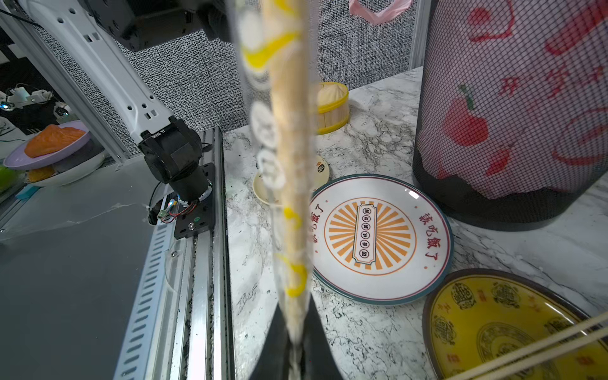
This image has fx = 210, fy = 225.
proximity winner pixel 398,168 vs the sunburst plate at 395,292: The sunburst plate at 395,292
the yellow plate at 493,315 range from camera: 8 in
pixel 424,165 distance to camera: 13 in
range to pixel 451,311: 9 in
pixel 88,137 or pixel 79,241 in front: Pixel 79,241
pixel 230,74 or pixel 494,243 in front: Pixel 494,243
